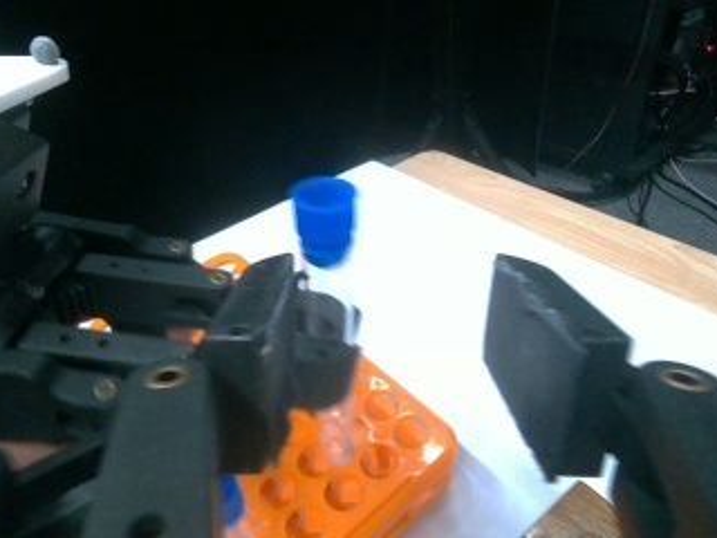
Query: From the camera, how far is the orange rack at (x=390, y=456)? Answer in cm. (Use 'null' if it's out of view.)
Result: About 23.9 cm.
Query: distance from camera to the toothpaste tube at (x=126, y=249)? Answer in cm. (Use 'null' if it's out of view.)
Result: null
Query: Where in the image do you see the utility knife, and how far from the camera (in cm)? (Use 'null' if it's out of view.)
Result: null
